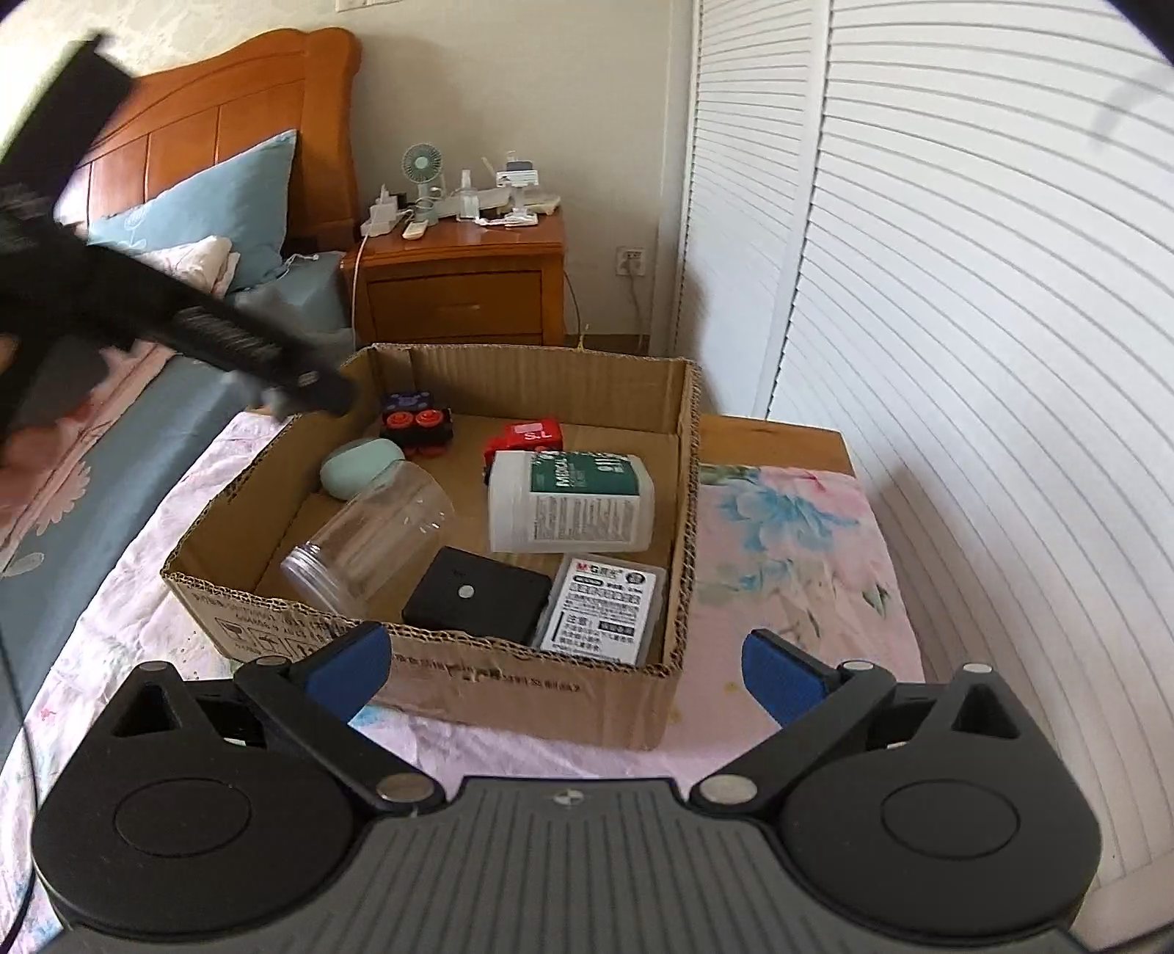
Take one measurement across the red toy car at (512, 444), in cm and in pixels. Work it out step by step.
True span: about 5.3 cm
Endpoints: (483, 456), (560, 427)
Span in the image = sqrt((560 - 483)^2 + (456 - 427)^2) = 82 px
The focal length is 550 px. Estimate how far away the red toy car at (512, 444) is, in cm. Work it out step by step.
Distance from the camera = focal length * true span / span in the image = 550 * 5.3 / 82 = 35.5 cm
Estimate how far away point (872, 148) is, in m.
0.411
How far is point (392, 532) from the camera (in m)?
0.269
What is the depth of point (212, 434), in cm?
63.4
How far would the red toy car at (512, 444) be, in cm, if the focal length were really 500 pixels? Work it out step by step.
Distance from the camera = focal length * true span / span in the image = 500 * 5.3 / 82 = 32.3 cm
